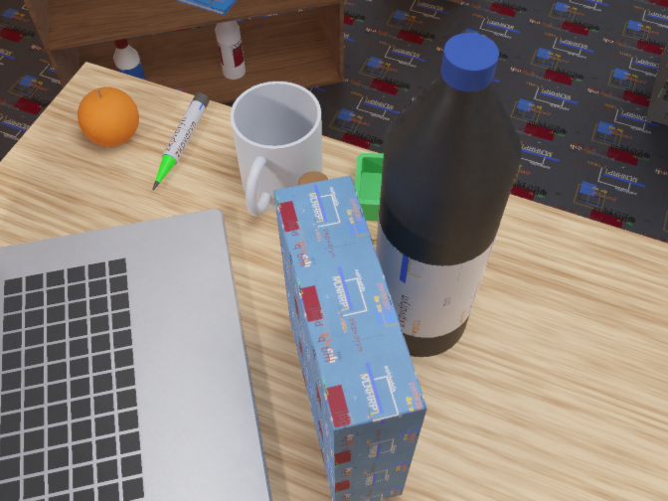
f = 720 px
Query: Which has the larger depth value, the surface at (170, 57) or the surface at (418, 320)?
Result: The surface at (170, 57).
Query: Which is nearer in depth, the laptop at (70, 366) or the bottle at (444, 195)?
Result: The bottle.
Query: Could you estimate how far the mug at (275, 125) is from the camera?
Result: 73.1 centimeters.
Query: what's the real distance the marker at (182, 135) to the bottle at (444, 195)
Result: 39.9 centimeters.
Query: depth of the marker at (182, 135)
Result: 75.4 centimeters.
